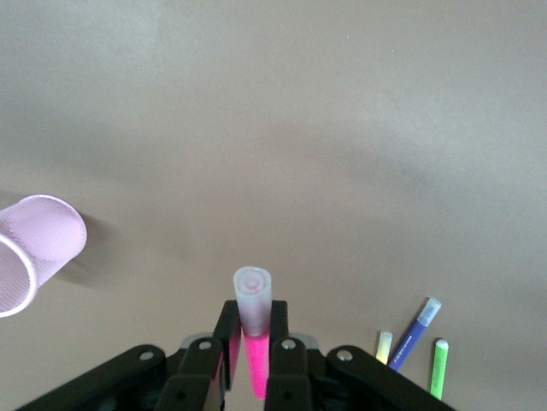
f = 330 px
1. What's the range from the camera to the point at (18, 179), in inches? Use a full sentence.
From the lens, the point at (18, 179) is about 13.9 inches away.
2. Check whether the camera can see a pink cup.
yes
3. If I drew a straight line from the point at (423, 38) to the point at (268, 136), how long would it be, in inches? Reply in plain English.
Straight-line distance, the point at (423, 38) to the point at (268, 136): 7.0 inches.
